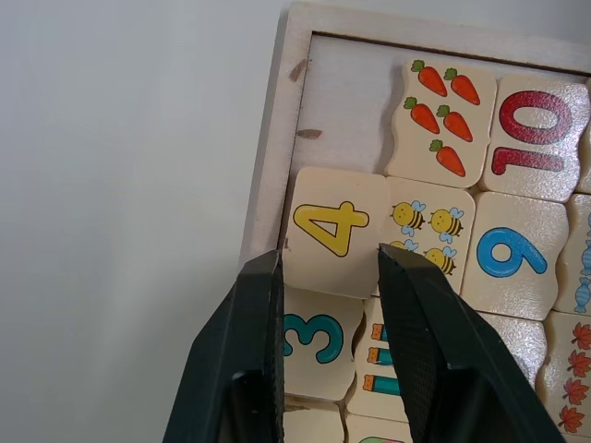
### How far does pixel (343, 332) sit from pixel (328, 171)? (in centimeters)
5

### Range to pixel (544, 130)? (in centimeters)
11

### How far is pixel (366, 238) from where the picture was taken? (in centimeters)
10

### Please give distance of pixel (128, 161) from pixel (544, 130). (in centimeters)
13

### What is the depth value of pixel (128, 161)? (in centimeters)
11

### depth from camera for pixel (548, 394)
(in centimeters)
11

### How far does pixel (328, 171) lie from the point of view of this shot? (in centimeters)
11

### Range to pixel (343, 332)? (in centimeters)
11

